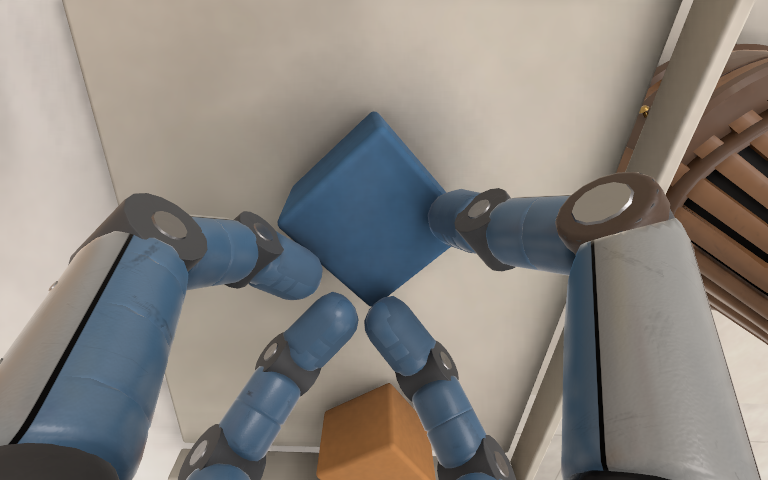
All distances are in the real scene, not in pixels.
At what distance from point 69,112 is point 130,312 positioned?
19.0 cm

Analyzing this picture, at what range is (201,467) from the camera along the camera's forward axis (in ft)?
0.418

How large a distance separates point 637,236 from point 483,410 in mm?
260

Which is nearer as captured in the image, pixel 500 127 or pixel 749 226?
pixel 500 127

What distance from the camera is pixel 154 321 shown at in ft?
0.230

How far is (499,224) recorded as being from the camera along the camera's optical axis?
0.109 m

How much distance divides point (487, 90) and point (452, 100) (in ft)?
0.056

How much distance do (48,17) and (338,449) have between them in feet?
0.927

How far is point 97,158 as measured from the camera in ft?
0.676

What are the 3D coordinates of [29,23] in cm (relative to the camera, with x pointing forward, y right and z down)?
(17.6, -16.3, -10.0)

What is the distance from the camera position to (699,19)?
0.525 ft

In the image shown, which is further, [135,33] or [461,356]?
[461,356]

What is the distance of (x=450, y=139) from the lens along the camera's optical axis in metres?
0.194

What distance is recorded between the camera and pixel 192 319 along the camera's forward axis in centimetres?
24.6

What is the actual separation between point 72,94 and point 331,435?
253 mm

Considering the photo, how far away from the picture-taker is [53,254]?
23.4 centimetres

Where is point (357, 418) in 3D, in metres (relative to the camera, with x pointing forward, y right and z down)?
(0.265, -0.018, 0.124)

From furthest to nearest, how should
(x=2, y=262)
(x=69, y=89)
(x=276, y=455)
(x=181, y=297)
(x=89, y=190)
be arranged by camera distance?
(x=276, y=455) → (x=2, y=262) → (x=89, y=190) → (x=69, y=89) → (x=181, y=297)

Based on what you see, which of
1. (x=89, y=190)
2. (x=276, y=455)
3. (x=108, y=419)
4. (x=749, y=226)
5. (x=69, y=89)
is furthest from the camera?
(x=749, y=226)

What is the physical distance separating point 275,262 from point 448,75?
11.9 centimetres

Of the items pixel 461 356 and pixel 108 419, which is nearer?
pixel 108 419

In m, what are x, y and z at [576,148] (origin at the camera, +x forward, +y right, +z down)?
(0.197, 0.100, -0.047)

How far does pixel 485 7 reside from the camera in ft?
0.546
